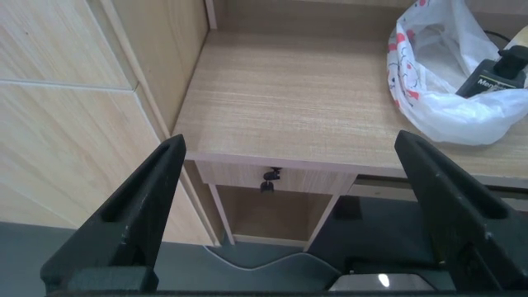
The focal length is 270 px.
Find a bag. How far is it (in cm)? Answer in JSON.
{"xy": [445, 74], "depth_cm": 52.9}
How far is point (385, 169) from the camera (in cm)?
41.8
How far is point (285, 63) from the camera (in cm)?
53.6
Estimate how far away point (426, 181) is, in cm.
10.4
